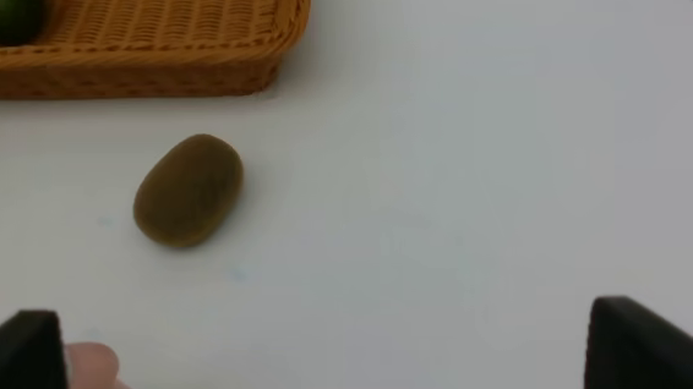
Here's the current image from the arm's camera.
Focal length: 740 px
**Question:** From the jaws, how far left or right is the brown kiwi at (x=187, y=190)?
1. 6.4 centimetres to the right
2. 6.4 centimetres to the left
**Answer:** 2

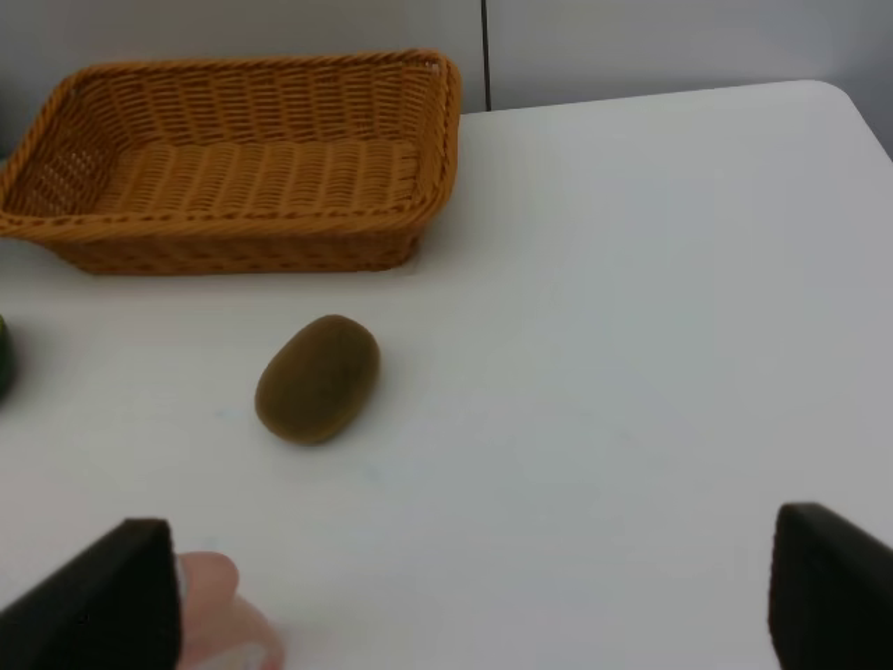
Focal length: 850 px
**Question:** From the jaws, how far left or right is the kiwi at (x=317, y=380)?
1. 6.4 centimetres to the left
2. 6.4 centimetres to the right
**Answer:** 1

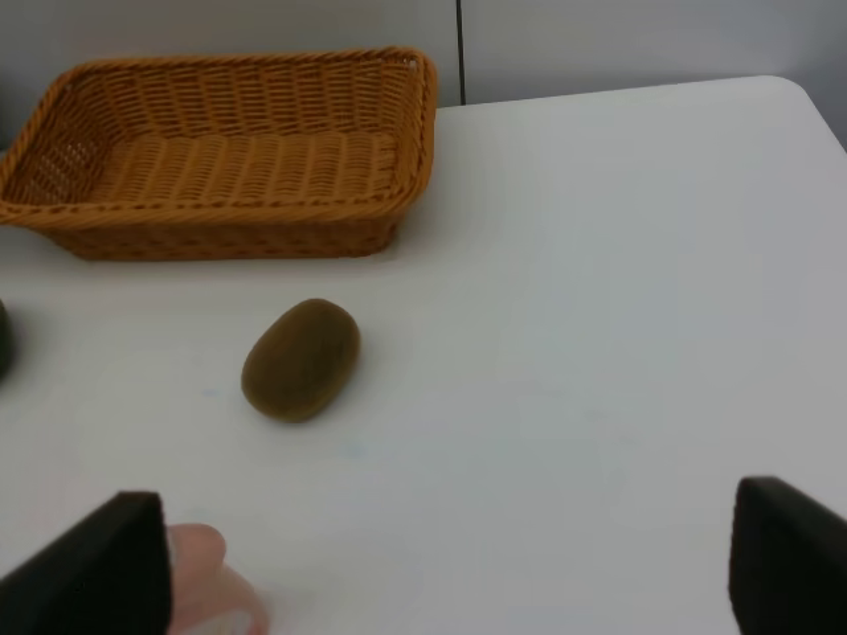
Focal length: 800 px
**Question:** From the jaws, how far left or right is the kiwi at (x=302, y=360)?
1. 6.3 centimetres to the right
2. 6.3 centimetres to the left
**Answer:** 2

